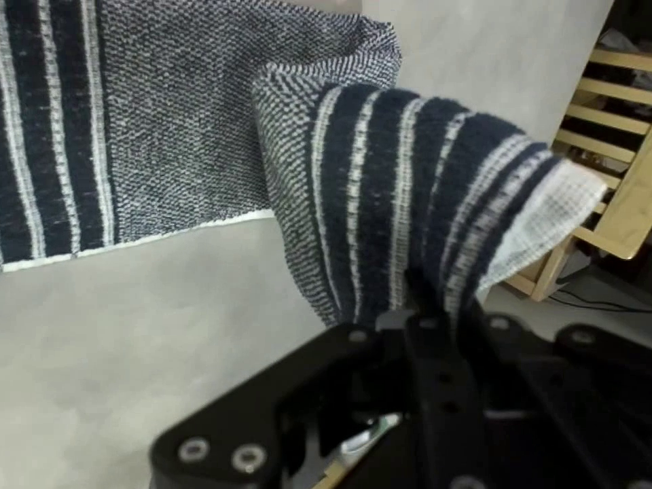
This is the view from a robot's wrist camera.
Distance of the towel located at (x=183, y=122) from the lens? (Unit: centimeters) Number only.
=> 31.2
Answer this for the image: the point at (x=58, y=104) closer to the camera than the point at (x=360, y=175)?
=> no
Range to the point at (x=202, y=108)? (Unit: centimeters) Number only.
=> 31.5
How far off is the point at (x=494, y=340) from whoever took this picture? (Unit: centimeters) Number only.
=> 11.8
